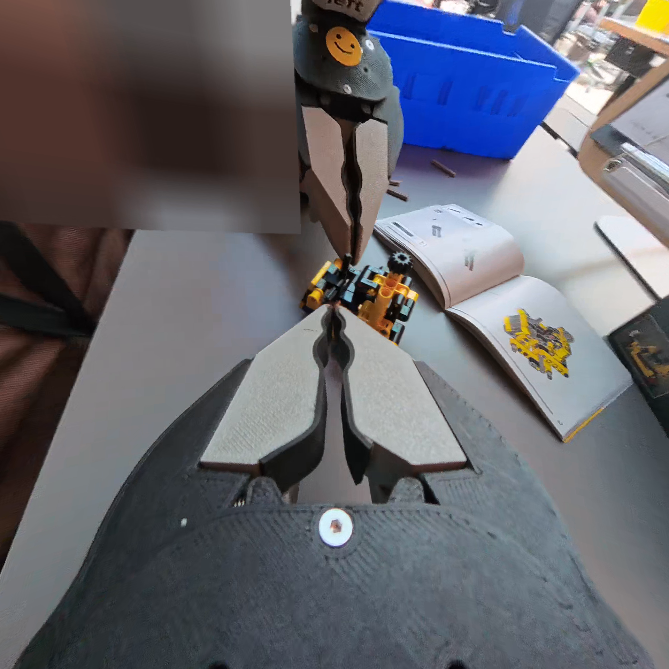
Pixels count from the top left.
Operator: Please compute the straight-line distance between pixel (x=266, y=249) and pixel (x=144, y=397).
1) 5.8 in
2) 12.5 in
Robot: 1) 5.8 in
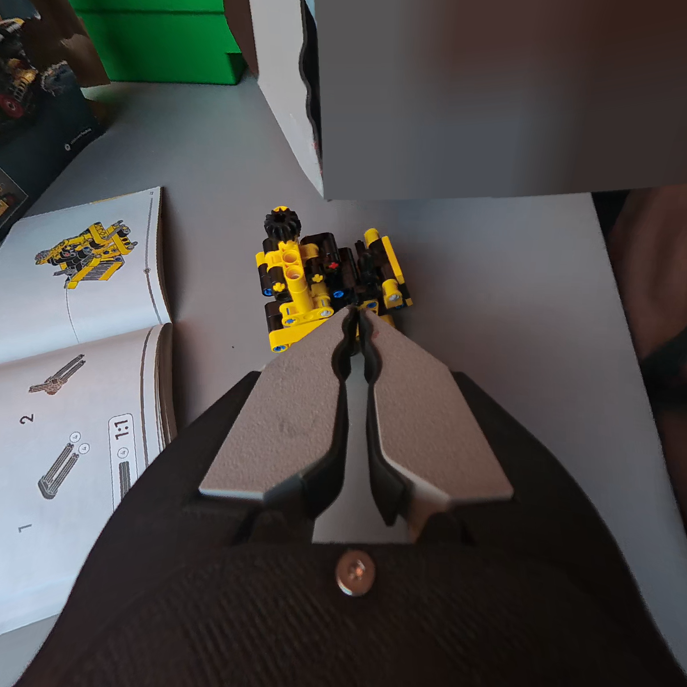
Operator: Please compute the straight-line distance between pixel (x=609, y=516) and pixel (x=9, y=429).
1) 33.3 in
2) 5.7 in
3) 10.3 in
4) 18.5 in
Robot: 3) 10.3 in
